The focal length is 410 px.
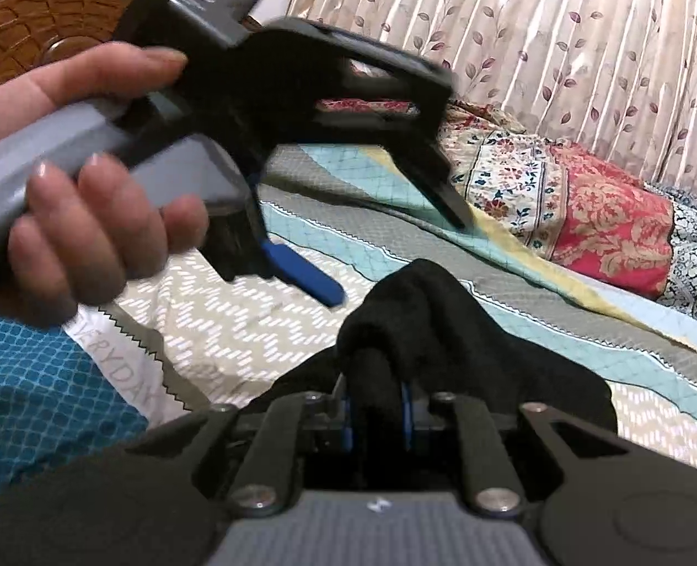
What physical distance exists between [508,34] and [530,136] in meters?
0.47

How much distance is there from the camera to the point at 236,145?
0.481 ft

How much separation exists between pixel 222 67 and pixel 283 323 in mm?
267

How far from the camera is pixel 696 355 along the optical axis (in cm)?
41.9

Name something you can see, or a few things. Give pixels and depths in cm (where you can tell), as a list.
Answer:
- pants (417, 307)
- carved wooden headboard (16, 20)
- floral pillow (577, 198): 59.9 cm

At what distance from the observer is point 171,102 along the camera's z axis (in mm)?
128

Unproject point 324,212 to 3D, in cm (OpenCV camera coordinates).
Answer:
(-4.0, -11.5, 66.4)

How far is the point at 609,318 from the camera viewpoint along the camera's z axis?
0.49 meters

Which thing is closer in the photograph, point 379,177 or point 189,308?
point 189,308

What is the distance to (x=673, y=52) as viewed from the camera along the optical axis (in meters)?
0.83

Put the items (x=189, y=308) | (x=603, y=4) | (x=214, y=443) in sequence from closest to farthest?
(x=214, y=443) → (x=189, y=308) → (x=603, y=4)

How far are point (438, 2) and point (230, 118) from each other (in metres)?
1.41

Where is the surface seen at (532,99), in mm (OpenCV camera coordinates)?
(578, -588, 1123)

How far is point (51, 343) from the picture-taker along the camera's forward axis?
25.1 cm

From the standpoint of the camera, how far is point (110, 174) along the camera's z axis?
9.7 cm

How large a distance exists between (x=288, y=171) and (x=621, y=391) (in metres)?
0.66

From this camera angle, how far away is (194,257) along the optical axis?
424 mm

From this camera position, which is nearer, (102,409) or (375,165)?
(102,409)
